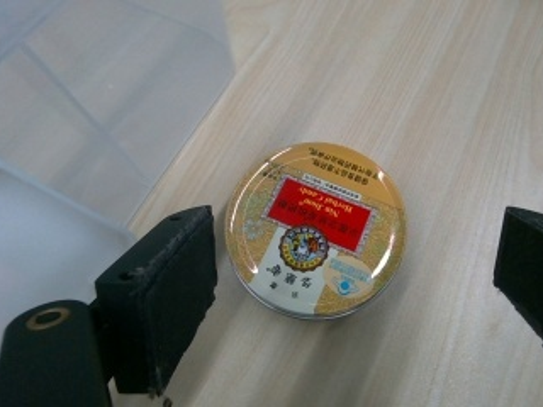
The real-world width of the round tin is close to 6.8 cm.
